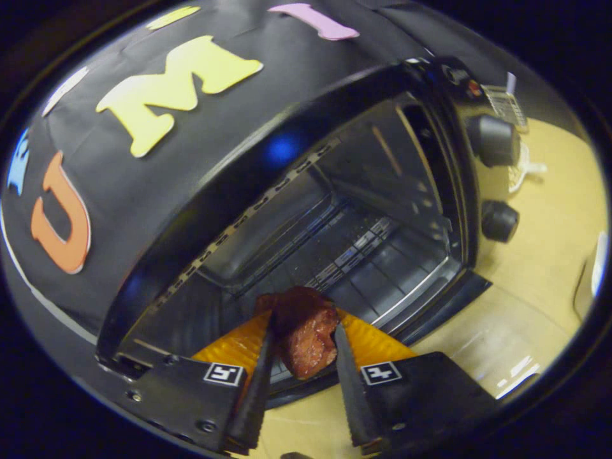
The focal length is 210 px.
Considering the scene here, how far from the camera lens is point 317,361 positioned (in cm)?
9.7

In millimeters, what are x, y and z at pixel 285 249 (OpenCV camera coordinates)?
(-28, 32, 281)

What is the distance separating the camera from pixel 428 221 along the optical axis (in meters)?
0.144

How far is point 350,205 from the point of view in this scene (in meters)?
0.270

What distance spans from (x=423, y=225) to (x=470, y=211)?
0.060 metres

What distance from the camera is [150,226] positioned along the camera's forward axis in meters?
0.335

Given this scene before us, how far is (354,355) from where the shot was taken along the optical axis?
0.078 m

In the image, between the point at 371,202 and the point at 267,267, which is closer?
the point at 371,202

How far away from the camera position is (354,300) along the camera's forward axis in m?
0.164

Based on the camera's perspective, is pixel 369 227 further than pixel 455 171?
Yes

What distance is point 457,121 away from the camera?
61mm

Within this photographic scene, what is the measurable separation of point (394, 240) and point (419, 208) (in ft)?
0.167

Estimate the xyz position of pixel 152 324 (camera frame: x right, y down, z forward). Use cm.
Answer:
(-13.6, 9.6, 12.1)

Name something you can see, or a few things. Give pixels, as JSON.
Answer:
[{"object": "wire rack", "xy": [367, 245]}, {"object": "toaster oven", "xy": [249, 210]}, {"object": "white cord", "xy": [524, 168]}, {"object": "pale wooden table", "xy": [549, 248]}]

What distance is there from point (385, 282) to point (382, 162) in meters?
0.111

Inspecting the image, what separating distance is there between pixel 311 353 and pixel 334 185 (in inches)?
9.56

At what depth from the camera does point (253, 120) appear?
1.163ft

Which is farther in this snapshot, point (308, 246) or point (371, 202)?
point (308, 246)
